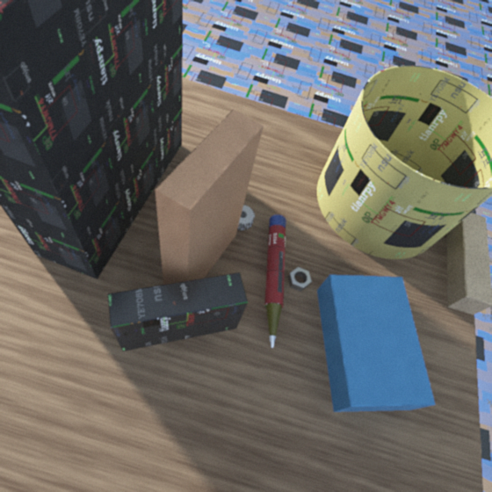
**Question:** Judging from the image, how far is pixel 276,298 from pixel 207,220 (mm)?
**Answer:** 97

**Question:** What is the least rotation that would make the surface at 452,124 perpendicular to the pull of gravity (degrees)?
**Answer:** 90

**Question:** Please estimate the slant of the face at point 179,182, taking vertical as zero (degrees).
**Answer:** 90

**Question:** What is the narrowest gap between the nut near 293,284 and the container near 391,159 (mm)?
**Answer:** 54

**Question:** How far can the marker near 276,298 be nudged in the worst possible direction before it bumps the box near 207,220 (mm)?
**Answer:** 27

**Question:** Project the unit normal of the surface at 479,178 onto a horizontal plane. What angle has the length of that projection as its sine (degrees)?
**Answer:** 90

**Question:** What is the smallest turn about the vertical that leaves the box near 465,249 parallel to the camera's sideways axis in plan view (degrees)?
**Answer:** 75

